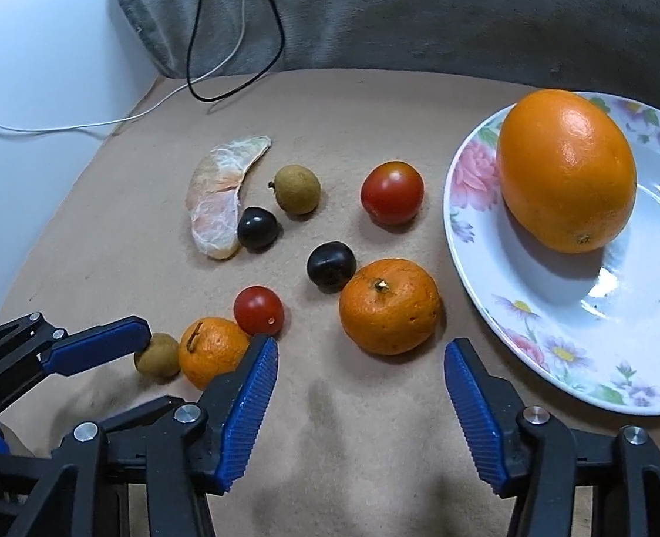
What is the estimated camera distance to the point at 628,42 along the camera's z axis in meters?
0.13

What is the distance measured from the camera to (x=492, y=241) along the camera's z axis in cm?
14.2

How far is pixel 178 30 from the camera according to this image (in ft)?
1.06

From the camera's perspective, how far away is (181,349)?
0.511ft

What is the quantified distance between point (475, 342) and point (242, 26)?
341 millimetres

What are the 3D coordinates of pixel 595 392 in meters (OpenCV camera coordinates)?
(0.085, 0.042, 0.090)

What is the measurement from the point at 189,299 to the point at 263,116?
6.65 inches

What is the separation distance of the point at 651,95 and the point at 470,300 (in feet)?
0.67

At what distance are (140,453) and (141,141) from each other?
0.37m

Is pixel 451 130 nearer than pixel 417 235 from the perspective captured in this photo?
No

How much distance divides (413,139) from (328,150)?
0.06 metres

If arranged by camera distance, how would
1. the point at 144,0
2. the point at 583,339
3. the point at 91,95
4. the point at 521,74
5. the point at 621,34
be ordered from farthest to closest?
the point at 91,95
the point at 144,0
the point at 521,74
the point at 621,34
the point at 583,339

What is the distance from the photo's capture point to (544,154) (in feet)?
0.37

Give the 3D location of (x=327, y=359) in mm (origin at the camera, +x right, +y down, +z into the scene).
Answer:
(-1, 41, 159)

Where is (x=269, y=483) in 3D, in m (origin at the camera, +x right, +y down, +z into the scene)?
(-0.027, 0.092, 0.134)

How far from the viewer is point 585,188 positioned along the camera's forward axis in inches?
4.08

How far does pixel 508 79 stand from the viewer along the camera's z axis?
21.8 cm

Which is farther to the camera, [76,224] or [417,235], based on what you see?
[76,224]

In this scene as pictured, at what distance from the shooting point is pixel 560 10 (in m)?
0.15

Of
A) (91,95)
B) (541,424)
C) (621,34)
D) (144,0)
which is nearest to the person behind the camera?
(541,424)

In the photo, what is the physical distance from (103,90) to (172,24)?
0.12m

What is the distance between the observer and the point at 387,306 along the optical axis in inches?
5.13

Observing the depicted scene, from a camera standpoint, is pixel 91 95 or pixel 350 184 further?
pixel 91 95
